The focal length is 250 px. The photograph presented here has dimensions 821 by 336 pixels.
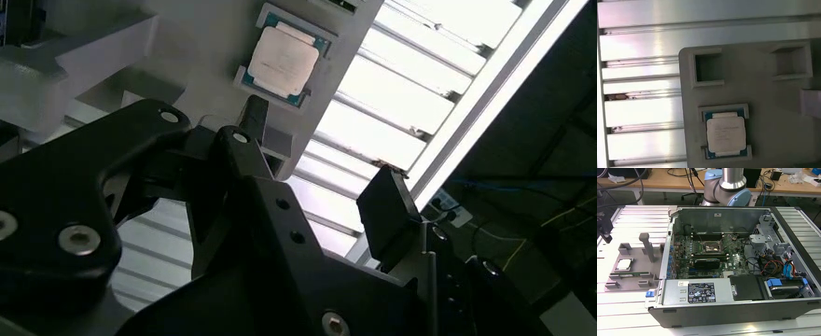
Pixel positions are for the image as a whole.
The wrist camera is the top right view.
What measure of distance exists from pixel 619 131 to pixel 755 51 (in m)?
0.189

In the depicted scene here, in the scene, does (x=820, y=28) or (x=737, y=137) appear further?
(x=820, y=28)

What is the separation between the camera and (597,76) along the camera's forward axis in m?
0.299

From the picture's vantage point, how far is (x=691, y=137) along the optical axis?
0.978ft

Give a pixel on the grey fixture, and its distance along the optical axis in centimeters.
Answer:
[775, 113], 30.3 centimeters

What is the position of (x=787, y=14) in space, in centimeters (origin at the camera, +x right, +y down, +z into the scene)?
(9.6, -8.4, 31.0)

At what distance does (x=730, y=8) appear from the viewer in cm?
30.7

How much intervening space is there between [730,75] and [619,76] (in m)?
0.133

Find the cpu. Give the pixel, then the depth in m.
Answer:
(725, 133), 0.286 m

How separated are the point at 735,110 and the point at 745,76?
42mm

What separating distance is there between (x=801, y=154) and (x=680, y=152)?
0.146 m

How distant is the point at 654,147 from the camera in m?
0.304

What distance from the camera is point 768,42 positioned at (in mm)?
304

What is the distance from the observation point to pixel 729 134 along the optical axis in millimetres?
286

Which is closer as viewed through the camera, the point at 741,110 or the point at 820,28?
the point at 741,110

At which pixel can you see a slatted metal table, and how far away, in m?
(692, 9), 0.305 m

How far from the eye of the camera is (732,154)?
29.0 cm

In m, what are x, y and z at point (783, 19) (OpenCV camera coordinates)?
(0.091, -0.079, 0.310)

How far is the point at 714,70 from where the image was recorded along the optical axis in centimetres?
30.0
